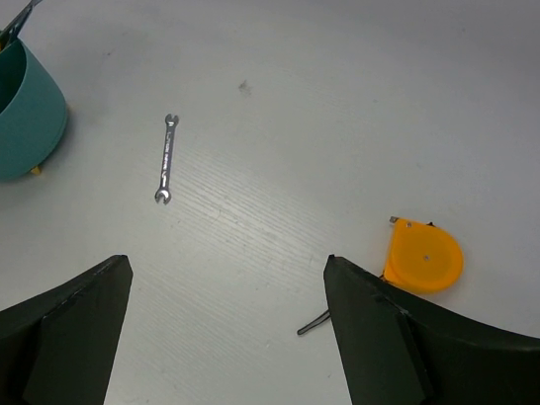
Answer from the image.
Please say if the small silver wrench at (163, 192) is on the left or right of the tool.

left

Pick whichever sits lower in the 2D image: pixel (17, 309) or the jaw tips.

pixel (17, 309)

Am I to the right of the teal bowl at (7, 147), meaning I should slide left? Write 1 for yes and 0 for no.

1

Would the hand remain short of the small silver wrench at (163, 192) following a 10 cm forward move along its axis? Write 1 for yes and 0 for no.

1

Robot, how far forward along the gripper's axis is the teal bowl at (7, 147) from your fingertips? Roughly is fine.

21 cm

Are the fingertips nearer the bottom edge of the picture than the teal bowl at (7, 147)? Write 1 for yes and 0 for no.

1

